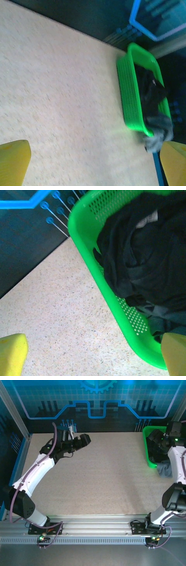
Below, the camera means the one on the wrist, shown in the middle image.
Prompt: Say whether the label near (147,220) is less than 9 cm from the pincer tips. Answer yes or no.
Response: no

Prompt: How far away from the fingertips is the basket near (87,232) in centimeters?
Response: 30.4

